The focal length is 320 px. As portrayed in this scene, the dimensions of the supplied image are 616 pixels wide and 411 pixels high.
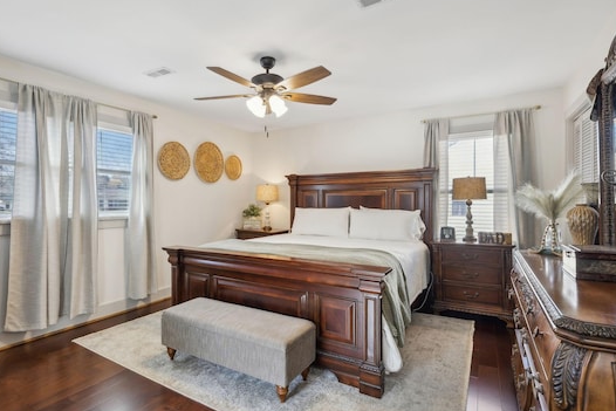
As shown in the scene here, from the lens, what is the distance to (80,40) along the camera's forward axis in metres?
2.39

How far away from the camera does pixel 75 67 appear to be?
2.87 metres

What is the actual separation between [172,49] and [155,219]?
2.14 metres

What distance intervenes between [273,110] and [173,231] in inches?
97.8

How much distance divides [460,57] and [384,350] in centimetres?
253

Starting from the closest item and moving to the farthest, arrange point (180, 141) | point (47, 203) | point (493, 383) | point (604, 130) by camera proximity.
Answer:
point (604, 130), point (493, 383), point (47, 203), point (180, 141)

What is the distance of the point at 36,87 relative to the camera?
2.79 metres

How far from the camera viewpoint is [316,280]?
227 centimetres

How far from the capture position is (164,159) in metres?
4.04

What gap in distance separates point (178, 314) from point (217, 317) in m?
0.33

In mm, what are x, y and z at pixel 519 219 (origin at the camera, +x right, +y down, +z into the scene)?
(2376, 158, 3711)

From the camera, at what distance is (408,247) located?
334 cm

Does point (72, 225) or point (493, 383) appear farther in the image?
point (72, 225)

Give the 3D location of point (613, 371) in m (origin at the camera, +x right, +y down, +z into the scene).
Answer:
(0.77, 0.42, 0.84)

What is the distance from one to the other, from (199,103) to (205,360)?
3.12 metres

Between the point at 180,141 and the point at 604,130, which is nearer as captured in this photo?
the point at 604,130

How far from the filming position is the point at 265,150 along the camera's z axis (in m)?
5.62

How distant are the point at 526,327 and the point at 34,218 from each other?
12.4 ft

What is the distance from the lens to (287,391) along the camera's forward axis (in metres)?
2.01

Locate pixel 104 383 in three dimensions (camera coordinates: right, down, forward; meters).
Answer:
(-1.43, 1.25, 2.15)

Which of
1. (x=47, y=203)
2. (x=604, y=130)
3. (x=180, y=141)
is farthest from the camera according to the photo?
(x=180, y=141)

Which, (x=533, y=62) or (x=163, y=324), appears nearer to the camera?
(x=163, y=324)

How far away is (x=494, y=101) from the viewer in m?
3.96
